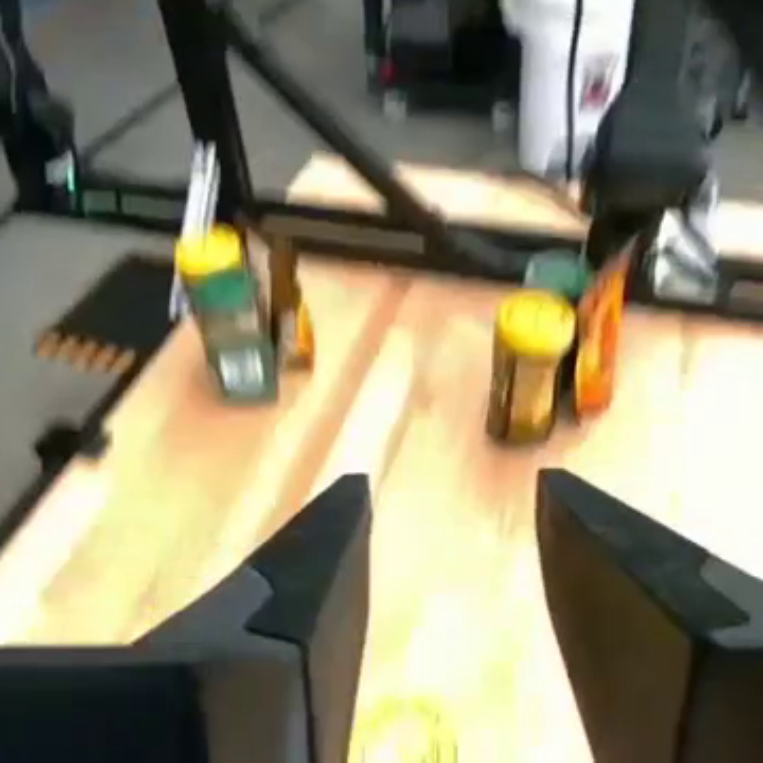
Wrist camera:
Operator: Report the longest visible dimension of the yellow-lidded jar seen at column 535, row 318.
[A] 10.5 centimetres [B] 6.1 centimetres
Robot: A
Operator: Let's figure out how wide the yellow-lidded jar seen at column 535, row 318 is.
[A] 2.2 centimetres [B] 7.9 centimetres [C] 1.1 centimetres [D] 4.2 centimetres
Robot: D
